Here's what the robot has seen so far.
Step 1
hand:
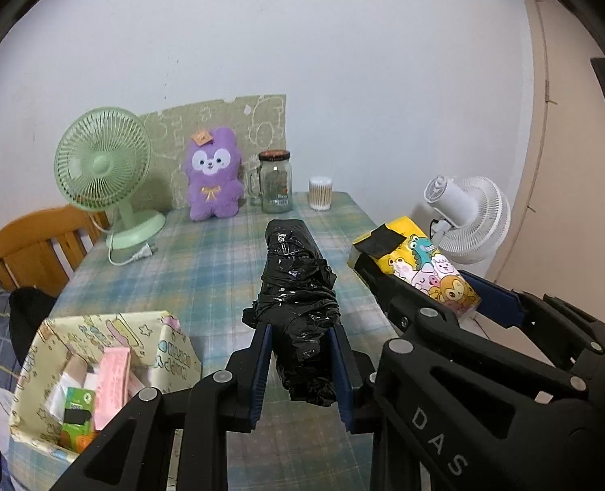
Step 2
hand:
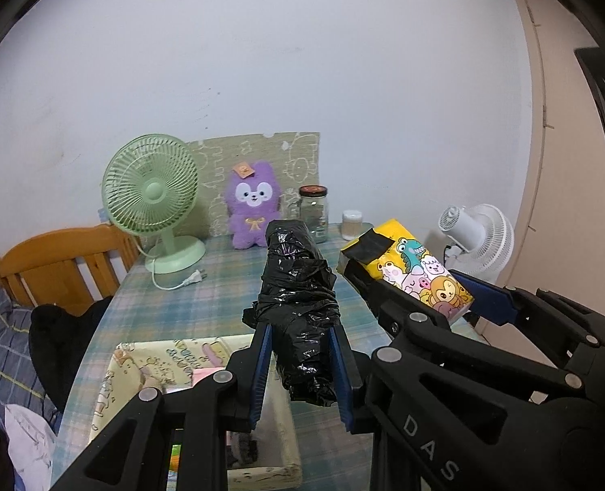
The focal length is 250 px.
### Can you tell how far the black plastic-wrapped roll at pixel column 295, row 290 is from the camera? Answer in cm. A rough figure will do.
13 cm

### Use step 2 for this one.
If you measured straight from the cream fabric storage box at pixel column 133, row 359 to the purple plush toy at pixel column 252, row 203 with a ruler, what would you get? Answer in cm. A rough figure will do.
45 cm

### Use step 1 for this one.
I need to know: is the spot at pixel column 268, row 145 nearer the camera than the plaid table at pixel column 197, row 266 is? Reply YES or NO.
NO

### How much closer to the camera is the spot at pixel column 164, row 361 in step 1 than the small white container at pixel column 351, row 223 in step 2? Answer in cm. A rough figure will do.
49 cm

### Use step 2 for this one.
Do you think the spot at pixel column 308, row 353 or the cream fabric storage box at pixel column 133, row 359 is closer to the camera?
The spot at pixel column 308, row 353

